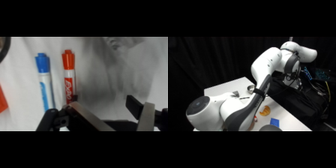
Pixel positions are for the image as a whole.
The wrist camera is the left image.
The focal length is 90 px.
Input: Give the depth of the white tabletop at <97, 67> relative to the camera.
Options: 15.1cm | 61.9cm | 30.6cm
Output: 15.1cm
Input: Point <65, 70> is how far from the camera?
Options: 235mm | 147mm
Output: 147mm
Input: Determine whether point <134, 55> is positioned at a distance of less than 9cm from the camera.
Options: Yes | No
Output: No
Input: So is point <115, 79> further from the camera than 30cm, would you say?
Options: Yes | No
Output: No
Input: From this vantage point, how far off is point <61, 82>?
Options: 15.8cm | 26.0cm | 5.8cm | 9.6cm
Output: 15.8cm
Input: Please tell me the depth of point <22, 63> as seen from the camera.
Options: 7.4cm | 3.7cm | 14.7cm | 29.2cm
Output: 14.7cm
